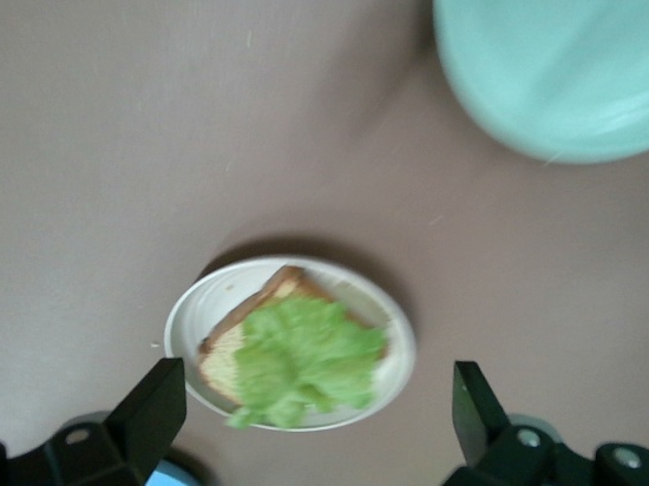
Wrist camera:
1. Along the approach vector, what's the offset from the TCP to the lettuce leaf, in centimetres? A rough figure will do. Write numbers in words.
nineteen centimetres
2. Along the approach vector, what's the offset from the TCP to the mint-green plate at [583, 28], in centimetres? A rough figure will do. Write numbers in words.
eleven centimetres
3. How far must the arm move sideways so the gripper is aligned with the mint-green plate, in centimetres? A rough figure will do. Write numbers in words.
right fourteen centimetres
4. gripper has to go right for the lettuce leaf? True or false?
false
